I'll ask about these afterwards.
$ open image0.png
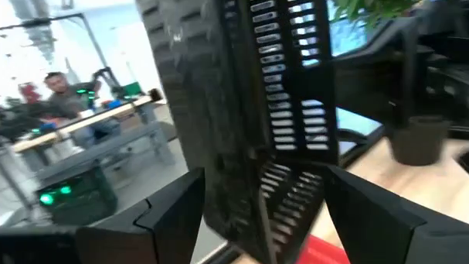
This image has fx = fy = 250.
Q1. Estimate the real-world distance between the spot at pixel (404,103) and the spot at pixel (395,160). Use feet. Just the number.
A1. 1.4

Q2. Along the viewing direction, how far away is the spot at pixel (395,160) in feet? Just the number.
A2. 1.6

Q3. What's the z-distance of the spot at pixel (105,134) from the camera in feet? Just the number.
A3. 11.1

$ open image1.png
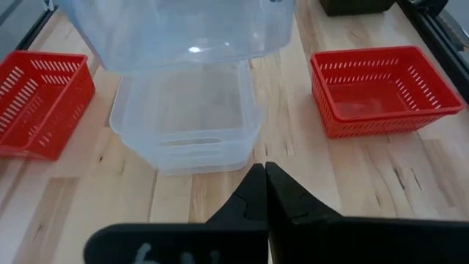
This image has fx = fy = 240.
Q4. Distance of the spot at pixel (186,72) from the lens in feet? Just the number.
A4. 1.3

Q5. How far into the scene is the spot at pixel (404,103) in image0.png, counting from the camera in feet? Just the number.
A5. 0.5

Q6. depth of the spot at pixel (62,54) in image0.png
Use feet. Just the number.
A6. 11.4

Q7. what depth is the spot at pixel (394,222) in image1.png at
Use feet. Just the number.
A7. 0.1

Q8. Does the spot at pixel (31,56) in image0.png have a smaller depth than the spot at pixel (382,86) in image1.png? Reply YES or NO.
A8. NO

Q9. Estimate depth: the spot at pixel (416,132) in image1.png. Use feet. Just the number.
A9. 1.1

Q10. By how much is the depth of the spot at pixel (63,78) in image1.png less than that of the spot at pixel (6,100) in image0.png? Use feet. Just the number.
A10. 8.3

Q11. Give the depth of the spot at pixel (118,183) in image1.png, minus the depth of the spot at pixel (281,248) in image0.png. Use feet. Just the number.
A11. 0.5

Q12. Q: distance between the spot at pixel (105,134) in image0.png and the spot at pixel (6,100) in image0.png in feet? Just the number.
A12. 3.6

